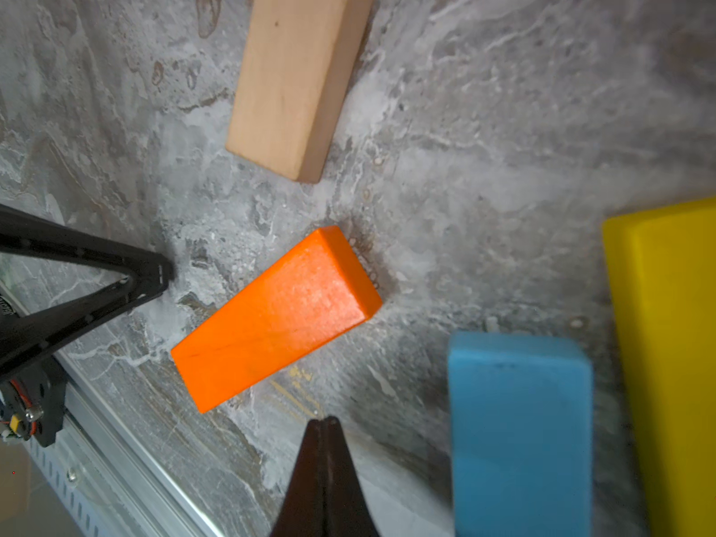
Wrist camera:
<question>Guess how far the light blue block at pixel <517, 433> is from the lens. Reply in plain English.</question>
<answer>Roughly 0.075 m from the viewpoint.</answer>
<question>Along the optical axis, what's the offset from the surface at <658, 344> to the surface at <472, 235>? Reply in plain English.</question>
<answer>0.022 m.</answer>
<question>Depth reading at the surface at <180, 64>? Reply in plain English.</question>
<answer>Depth: 0.112 m.</answer>
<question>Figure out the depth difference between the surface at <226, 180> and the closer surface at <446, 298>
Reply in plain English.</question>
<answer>That's about 0.022 m.</answer>
